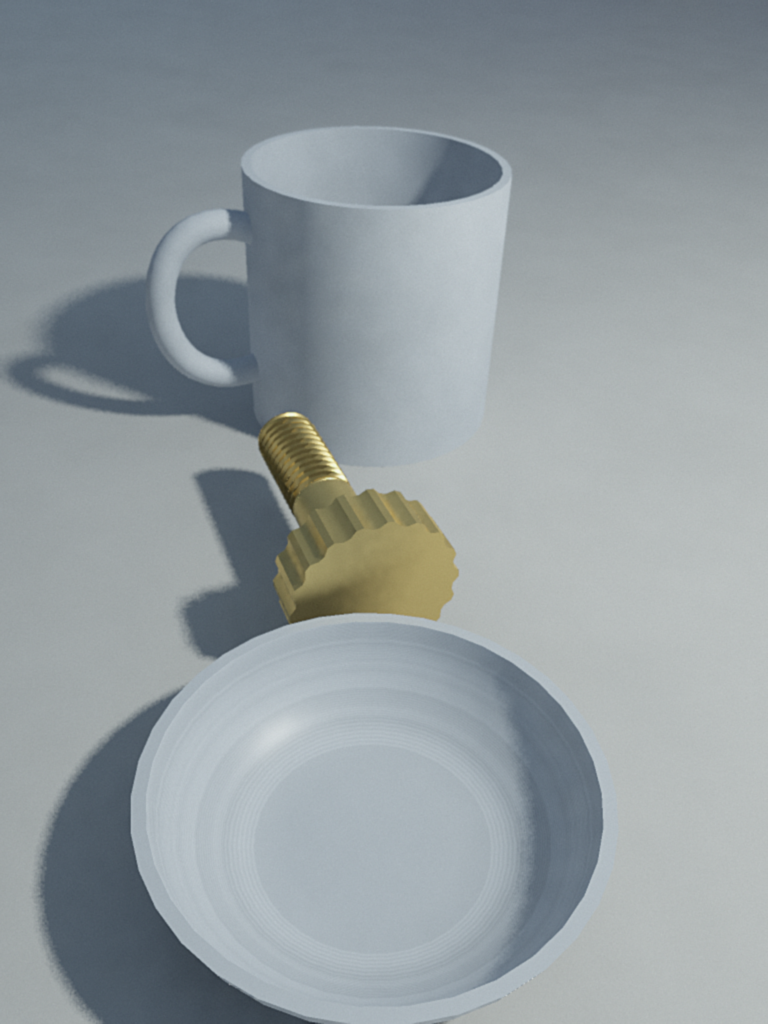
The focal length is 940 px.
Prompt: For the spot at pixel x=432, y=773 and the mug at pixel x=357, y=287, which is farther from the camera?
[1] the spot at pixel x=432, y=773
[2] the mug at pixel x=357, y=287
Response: 2

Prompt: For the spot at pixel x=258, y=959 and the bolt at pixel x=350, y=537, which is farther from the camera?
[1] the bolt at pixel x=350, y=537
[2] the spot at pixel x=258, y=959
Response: 1

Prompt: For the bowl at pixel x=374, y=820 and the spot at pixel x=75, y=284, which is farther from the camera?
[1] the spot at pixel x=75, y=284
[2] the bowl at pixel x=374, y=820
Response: 1

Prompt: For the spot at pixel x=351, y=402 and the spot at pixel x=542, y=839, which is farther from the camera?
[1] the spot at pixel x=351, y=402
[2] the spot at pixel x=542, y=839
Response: 1

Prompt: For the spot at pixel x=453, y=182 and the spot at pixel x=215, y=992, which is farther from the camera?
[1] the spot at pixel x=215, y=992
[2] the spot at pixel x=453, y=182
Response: 2

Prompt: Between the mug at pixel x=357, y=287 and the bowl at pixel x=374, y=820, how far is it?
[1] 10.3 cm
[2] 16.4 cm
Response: 2

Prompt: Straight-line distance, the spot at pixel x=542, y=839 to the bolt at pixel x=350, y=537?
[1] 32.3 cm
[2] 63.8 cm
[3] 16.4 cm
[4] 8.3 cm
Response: 4

